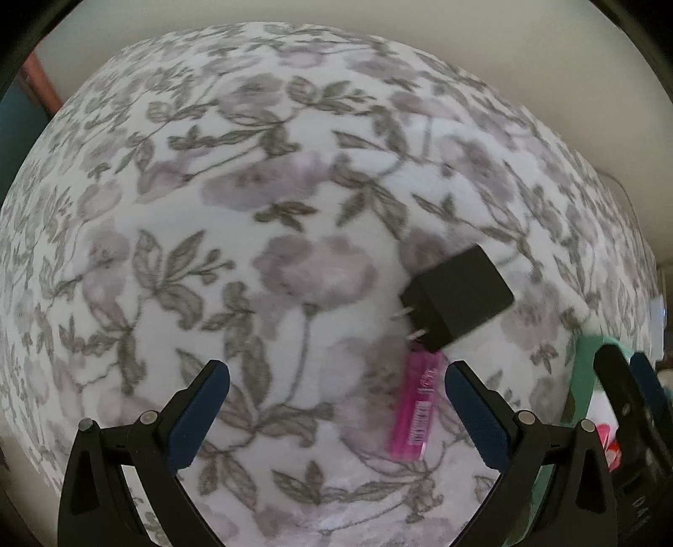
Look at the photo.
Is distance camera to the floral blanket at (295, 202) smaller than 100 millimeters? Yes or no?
No
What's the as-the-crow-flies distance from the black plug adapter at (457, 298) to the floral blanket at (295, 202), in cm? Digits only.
10.6
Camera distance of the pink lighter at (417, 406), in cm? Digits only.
12.3
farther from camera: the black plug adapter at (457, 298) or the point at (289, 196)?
point at (289, 196)
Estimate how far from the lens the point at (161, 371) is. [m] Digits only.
0.122
